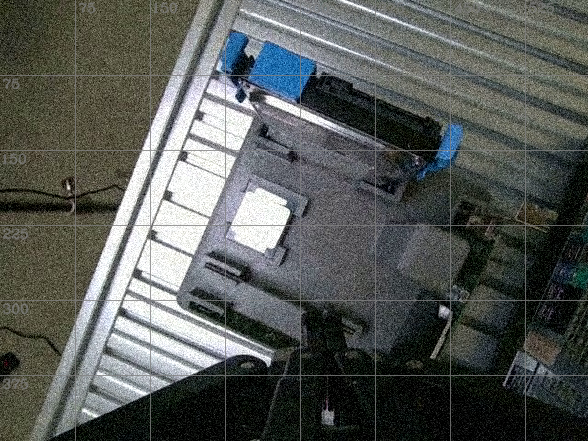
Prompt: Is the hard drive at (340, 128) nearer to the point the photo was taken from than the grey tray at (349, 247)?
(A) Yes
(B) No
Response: (A)

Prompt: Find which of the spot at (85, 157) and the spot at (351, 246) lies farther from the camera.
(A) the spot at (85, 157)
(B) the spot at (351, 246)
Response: (A)

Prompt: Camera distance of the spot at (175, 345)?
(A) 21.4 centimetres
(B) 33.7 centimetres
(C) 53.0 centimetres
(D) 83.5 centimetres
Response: (B)

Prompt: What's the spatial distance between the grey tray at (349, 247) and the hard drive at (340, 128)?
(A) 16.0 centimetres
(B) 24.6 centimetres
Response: (A)

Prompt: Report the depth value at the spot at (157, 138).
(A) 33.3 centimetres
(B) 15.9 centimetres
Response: (A)

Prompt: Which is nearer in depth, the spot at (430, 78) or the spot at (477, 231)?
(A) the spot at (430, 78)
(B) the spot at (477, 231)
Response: (B)

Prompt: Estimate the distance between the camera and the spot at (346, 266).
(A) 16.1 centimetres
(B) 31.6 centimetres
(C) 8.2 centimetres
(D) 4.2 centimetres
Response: (B)

